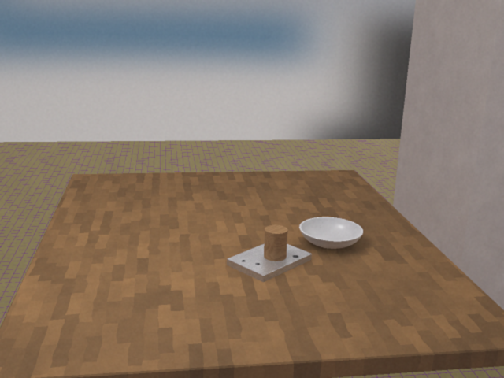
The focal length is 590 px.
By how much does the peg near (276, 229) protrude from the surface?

5.3 cm.

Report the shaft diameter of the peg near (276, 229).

4.1 cm.

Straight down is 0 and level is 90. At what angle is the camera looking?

72°.

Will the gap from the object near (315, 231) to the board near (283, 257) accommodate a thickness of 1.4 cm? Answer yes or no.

Yes.

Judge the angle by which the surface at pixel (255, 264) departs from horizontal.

1°.

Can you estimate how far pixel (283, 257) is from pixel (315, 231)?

16.3 cm.

